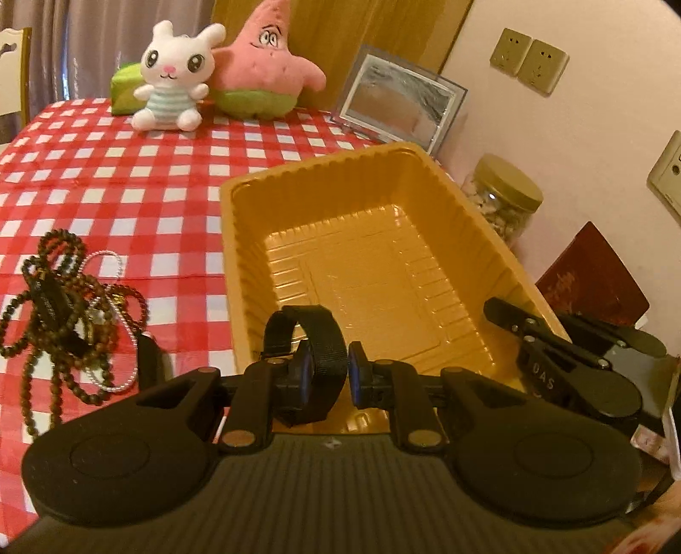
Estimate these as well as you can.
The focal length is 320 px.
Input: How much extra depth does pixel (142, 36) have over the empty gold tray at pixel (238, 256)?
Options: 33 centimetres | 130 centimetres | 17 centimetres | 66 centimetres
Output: 66 centimetres
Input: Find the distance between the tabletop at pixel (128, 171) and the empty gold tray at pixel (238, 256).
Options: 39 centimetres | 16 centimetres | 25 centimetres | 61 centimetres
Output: 25 centimetres
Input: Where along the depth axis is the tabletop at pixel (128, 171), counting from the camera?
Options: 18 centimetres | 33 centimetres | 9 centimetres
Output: 33 centimetres
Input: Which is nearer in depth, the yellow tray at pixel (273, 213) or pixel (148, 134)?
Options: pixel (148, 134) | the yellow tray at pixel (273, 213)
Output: the yellow tray at pixel (273, 213)
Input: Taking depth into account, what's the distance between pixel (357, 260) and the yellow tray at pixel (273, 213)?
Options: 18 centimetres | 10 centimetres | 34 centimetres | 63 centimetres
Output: 10 centimetres
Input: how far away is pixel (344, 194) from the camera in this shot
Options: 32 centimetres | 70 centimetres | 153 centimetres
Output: 32 centimetres
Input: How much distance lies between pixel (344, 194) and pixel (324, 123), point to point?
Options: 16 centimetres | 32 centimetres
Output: 32 centimetres
